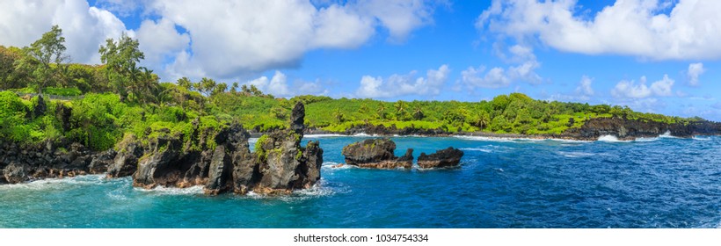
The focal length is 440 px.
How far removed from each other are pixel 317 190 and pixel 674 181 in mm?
48683

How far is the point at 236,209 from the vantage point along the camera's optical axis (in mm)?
42062

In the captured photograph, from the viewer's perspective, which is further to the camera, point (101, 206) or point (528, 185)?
point (528, 185)

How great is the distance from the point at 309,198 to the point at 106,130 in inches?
1706

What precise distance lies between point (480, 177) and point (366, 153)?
18.8 metres

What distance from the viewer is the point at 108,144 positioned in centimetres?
6869

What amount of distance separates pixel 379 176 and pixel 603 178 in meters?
31.4

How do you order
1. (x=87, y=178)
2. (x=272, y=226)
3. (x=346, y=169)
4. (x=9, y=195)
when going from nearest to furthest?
(x=272, y=226) → (x=9, y=195) → (x=87, y=178) → (x=346, y=169)

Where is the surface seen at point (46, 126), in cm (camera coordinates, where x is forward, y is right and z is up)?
(6116, -4391, -55)

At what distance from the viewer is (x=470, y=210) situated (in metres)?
43.5

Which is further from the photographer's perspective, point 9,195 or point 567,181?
point 567,181

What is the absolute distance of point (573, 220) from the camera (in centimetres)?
4025

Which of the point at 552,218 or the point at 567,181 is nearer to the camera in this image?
the point at 552,218

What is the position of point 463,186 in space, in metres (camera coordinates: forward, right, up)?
(55.38, 13.07, -8.06)

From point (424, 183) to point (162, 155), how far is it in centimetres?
3239

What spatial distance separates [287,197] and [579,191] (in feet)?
114

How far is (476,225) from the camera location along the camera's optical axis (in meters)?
38.8

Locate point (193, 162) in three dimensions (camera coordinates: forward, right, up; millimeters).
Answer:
(53875, -20504, -4923)

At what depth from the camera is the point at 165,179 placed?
51438 mm

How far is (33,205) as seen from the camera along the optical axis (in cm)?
4188

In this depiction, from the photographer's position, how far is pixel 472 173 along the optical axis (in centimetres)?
6562

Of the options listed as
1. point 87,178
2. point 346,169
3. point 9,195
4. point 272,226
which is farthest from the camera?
point 346,169

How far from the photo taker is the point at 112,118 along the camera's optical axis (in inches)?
2913
